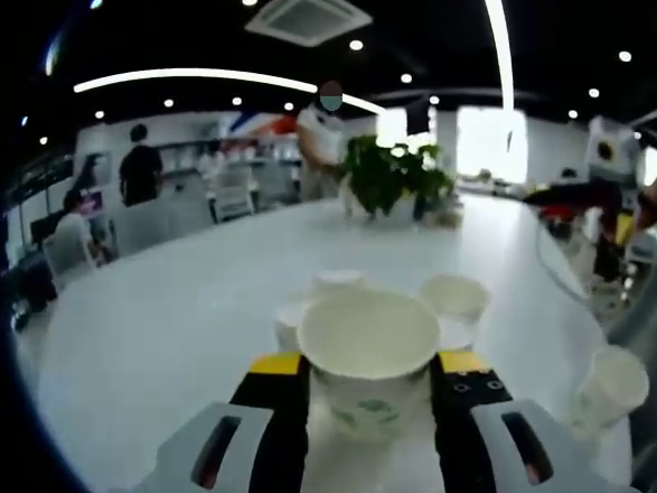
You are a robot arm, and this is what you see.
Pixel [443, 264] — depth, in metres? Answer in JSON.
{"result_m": 0.45}
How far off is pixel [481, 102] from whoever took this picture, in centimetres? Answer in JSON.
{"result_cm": 362}
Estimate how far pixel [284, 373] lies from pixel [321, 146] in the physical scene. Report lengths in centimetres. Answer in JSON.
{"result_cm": 152}
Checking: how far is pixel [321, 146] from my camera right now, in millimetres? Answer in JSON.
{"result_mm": 1443}
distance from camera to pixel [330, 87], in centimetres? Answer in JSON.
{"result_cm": 139}
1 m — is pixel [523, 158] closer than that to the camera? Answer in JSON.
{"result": false}
